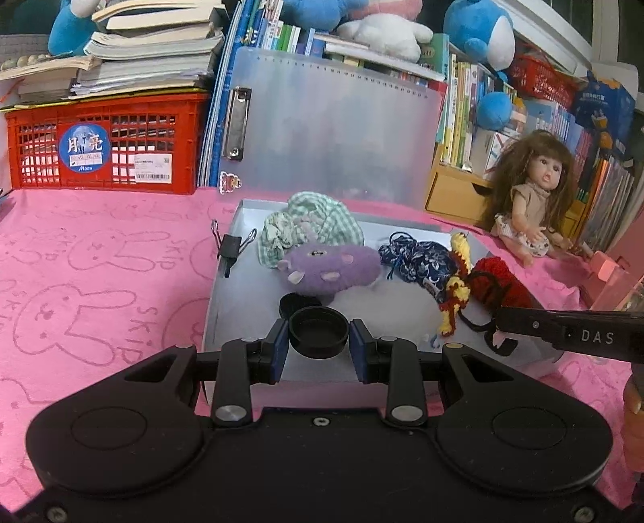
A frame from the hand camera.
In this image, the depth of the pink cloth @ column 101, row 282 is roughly 20.1 cm.
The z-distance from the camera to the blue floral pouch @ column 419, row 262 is 28.1 cm.
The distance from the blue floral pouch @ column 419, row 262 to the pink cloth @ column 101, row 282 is 29.0 cm.
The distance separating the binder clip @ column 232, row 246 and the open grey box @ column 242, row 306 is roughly 4.8 cm.
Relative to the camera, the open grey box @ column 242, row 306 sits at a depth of 21.4 cm.
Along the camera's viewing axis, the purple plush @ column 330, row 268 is 21.3 cm out.
